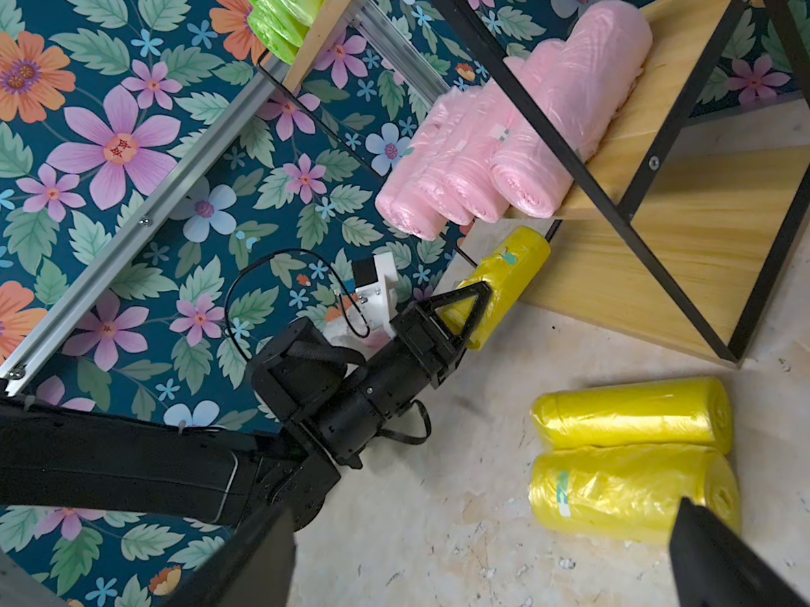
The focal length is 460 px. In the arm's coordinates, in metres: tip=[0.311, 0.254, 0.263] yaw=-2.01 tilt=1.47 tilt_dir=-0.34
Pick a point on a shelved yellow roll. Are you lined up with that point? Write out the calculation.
Shelved yellow roll: pixel (509, 269)
Going straight down, the gripper lands: below the image
Gap right in the image ≈ -0.084 m
Gap up in the image ≈ 0.324 m
Image right, in the arm's axes = (cos(yaw), sin(yaw)) = (cos(-2.01), sin(-2.01)) = (-0.425, -0.905)
Image up, in the arm's axes = (-sin(yaw), cos(yaw)) = (0.905, -0.425)
Move = gap right · image right + gap up · image up = -0.084 · (-0.425, -0.905) + 0.324 · (0.905, -0.425) = (0.329, -0.062) m
Goal = tip + move = (0.311, 0.254) + (0.329, -0.062) = (0.640, 0.192) m
Length of the move = √(0.329² + (-0.062)²) = 0.335 m
Lined up (within 0.02 m)? 0.335 ≥ 0.02, so no
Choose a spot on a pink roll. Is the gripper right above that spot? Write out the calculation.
Pink roll: pixel (587, 86)
Going straight down, the gripper lands: below the image
Gap right in the image ≈ 0.065 m
Gap up in the image ≈ 0.241 m
Image right, in the arm's axes = (cos(yaw), sin(yaw)) = (cos(-2.01), sin(-2.01)) = (-0.425, -0.905)
Image up, in the arm's axes = (-sin(yaw), cos(yaw)) = (0.905, -0.425)
Move = gap right · image right + gap up · image up = 0.065 · (-0.425, -0.905) + 0.241 · (0.905, -0.425) = (0.190, -0.161) m
Goal = tip + move = (0.311, 0.254) + (0.190, -0.161) = (0.501, 0.093) m
Length of the move = √(0.190² + (-0.161)²) = 0.249 m
Lined up (within 0.02 m)? 0.249 ≥ 0.02, so no
